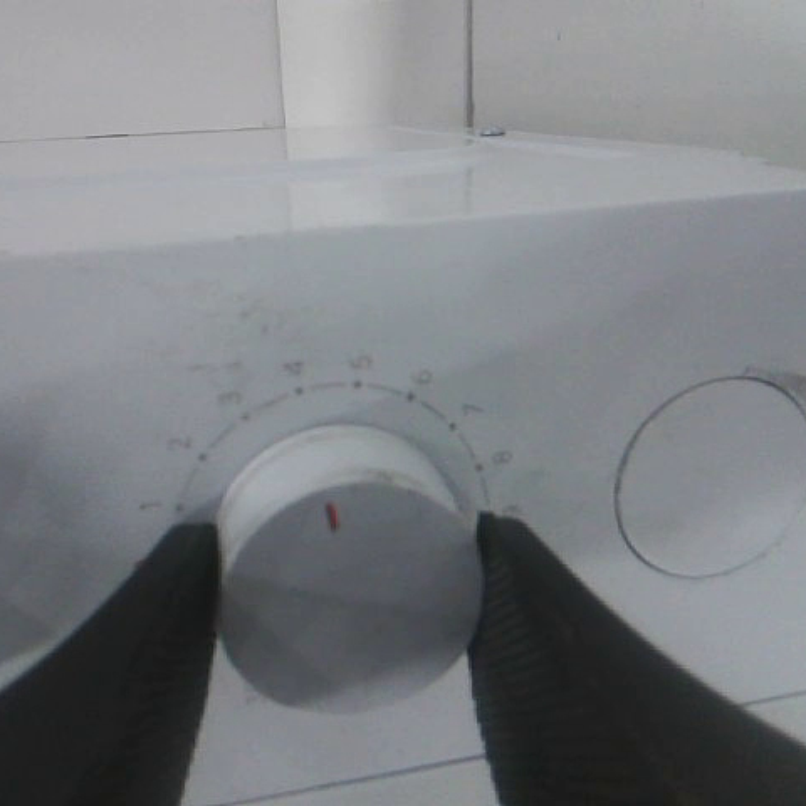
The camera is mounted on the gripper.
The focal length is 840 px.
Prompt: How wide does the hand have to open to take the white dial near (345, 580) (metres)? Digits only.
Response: 0.035

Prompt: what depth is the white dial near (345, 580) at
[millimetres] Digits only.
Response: 110

